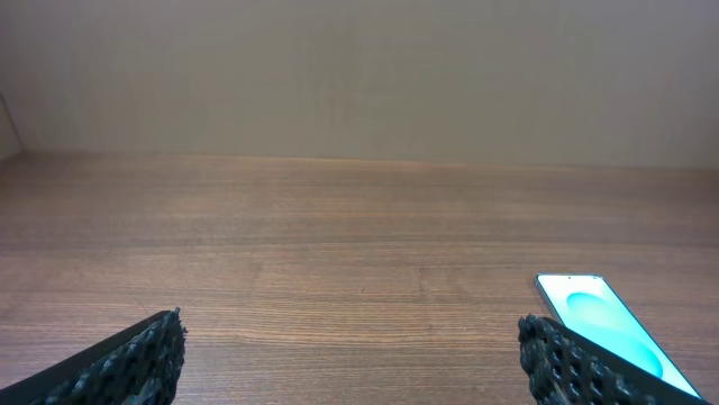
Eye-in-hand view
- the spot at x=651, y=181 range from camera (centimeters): 60.1
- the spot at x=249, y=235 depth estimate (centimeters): 43.0
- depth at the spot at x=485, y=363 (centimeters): 29.0
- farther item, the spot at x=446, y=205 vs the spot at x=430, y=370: spot at x=446, y=205
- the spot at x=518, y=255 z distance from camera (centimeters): 41.3
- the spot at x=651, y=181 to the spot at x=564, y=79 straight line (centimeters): 22.9
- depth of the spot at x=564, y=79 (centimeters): 57.2
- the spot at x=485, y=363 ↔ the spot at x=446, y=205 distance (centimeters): 25.2
